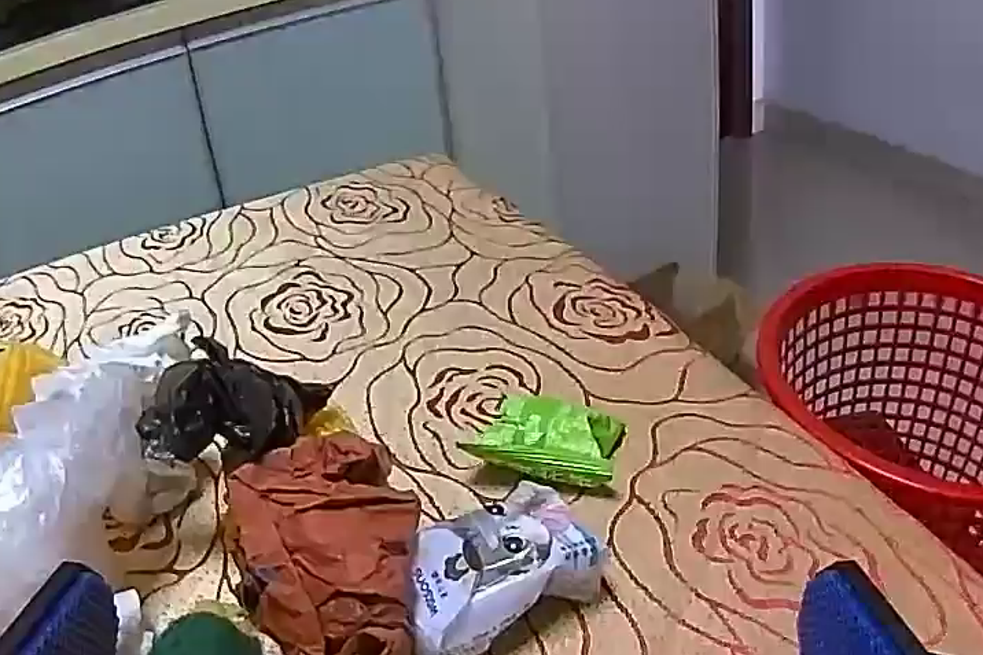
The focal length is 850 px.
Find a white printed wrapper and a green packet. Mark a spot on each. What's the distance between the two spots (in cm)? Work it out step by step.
White printed wrapper: at (503, 576), depth ≈ 26.2 cm
Green packet: at (544, 445), depth ≈ 33.0 cm
Difference in the image plane ≈ 3.9 cm
Depth difference = 33.0 − 26.2 = 6.8 cm
Distance = √(difference in the image plane² + depth difference²) = √(3.9² + 6.8²) = 7.8 cm
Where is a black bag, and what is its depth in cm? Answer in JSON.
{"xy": [221, 404], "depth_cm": 29.1}
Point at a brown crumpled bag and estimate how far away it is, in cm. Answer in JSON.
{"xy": [324, 569], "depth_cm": 25.7}
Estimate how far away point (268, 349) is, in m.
0.452
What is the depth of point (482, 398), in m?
0.393
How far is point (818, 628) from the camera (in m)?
0.104
